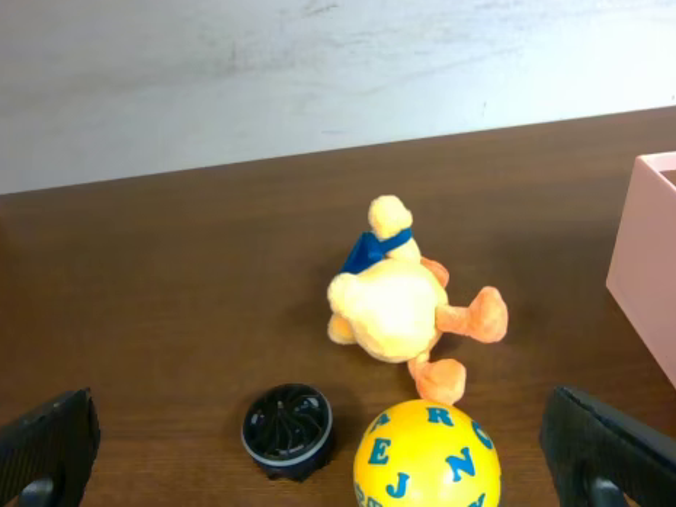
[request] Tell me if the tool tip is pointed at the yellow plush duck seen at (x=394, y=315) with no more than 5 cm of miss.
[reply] No.
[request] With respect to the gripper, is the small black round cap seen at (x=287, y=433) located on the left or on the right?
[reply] left
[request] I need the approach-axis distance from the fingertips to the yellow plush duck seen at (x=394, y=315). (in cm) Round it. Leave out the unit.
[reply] 17
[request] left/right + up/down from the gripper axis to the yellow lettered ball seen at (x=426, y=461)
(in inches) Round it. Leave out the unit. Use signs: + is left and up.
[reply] -2, -4
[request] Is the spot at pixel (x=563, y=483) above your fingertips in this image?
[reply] No.
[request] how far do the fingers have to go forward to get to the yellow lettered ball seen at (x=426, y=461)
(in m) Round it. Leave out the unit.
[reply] 0.07
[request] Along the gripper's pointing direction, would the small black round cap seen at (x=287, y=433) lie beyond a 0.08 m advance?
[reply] Yes.
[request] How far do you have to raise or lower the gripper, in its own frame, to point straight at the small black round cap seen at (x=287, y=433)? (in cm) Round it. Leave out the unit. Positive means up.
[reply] -13
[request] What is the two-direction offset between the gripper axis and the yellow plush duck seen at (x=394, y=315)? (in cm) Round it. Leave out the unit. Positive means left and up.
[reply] -4, -9
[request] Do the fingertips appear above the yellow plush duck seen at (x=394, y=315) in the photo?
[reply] No.
